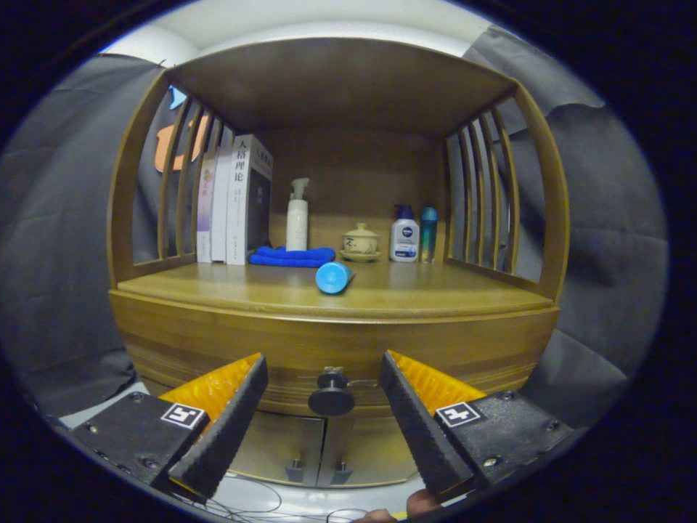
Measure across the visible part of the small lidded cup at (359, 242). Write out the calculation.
True size ≈ 7.3 cm
Edges: (342, 239), (379, 246)
Size in pixels = √((379 − 342)² + (246 − 239)²) = 38 px
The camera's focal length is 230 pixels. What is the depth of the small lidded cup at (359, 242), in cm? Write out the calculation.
Distance = focal length × true size / size in pixels = 230 × 7.3 / 38 = 44.2 cm
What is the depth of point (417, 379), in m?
0.10
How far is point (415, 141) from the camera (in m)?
0.47
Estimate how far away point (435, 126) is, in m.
0.40
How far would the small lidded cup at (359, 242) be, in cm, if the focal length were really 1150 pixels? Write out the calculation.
Distance = focal length × true size / size in pixels = 1150 × 7.3 / 38 = 220.9 cm
